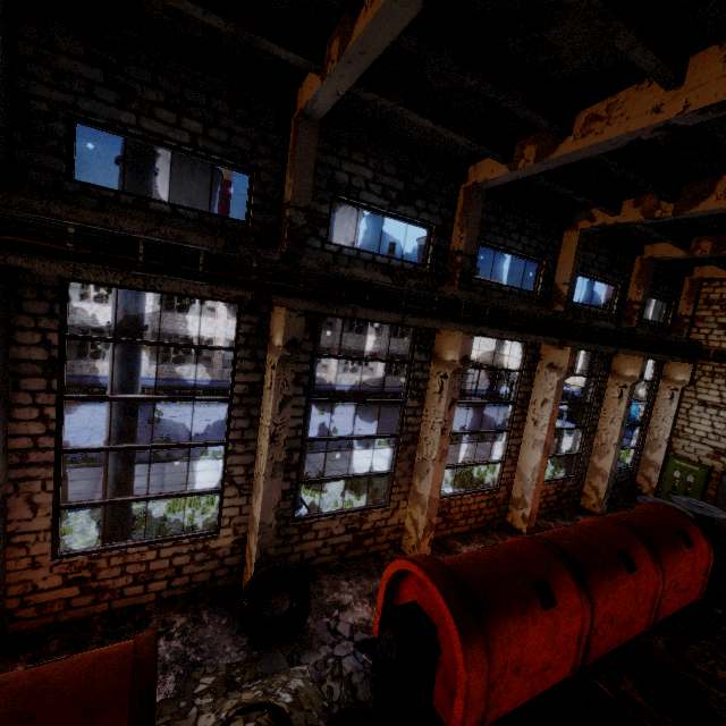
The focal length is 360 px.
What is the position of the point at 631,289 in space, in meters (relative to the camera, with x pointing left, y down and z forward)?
(-10.24, -2.79, 13.86)

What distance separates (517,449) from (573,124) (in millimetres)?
9451

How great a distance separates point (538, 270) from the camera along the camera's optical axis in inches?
456

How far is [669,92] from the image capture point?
5.52 metres

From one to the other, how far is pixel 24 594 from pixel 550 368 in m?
13.8

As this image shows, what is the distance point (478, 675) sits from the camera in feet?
17.8

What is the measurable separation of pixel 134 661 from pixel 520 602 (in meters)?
5.96

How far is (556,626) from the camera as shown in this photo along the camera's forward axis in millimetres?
6676

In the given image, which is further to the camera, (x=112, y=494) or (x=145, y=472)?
(x=145, y=472)

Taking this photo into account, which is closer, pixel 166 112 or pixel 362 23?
pixel 362 23

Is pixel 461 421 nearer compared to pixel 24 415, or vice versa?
pixel 24 415

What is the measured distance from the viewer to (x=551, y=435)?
38.9 feet

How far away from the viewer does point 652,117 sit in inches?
224

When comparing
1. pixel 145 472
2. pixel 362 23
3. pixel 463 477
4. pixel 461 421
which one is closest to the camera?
pixel 362 23

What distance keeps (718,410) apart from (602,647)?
12715 mm

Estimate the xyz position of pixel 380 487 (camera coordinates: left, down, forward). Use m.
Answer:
(-0.74, 5.23, 15.28)

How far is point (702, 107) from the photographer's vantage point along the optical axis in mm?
5164

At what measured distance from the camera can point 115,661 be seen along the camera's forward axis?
4.24 meters

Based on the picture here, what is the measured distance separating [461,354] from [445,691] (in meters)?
6.53

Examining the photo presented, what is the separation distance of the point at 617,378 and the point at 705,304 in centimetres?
589

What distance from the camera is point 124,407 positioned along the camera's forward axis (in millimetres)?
7566

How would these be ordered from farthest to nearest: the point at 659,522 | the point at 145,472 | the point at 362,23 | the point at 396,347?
the point at 396,347 > the point at 145,472 > the point at 659,522 > the point at 362,23

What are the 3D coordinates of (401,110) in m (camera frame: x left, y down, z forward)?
(-0.70, -4.62, 6.64)
